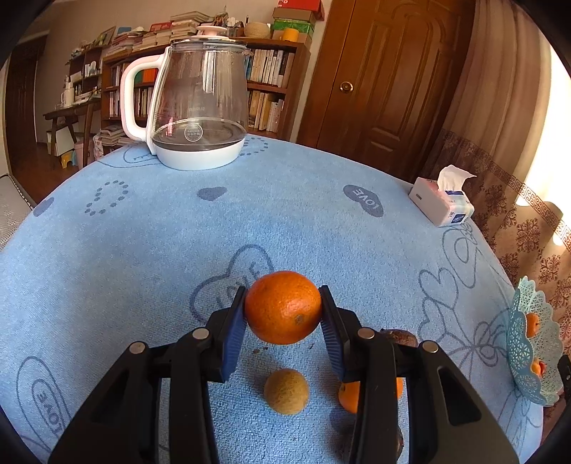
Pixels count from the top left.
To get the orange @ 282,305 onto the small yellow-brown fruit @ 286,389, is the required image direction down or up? down
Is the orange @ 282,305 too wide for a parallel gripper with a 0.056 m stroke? no
